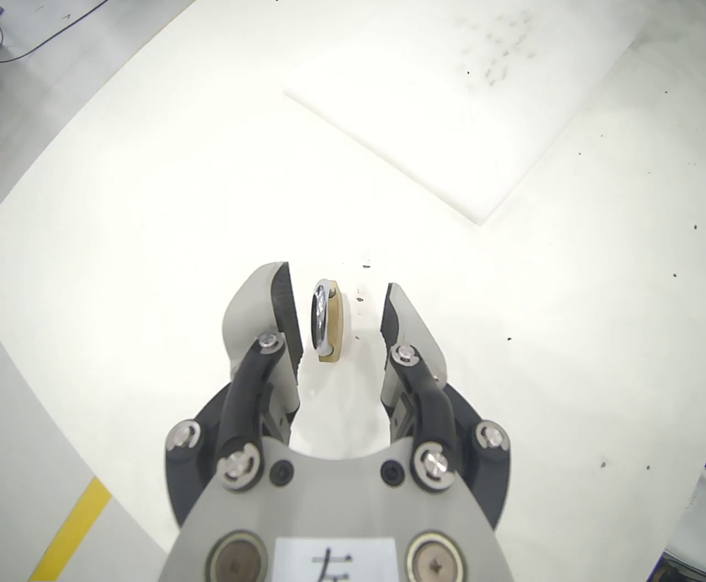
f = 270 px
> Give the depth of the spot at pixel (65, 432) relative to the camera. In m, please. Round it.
0.18
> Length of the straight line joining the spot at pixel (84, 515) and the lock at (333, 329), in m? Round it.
0.23
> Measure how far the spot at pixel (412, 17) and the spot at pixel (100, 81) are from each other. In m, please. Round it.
0.31
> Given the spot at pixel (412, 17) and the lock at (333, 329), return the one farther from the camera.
spot at pixel (412, 17)
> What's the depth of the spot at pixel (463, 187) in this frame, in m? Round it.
0.19
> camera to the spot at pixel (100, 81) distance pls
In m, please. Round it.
0.24
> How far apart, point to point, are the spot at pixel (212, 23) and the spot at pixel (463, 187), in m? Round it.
0.30
